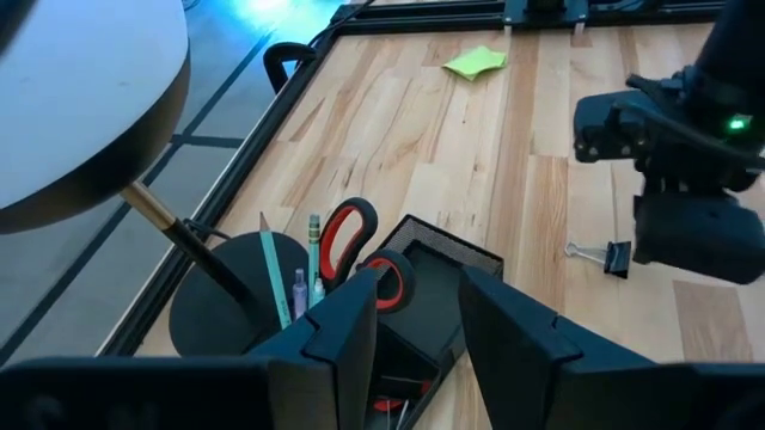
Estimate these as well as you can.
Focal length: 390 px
[INFO] measured fingertip distance to the scissors: 116 mm.
[INFO] the black plastic organizer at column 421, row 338 left or right of hand: Right.
[INFO] the black plastic organizer depth along approach from the gripper tips: 191 mm.
[INFO] Up/down (gripper camera) from the tool axis to the black plastic organizer: Down.
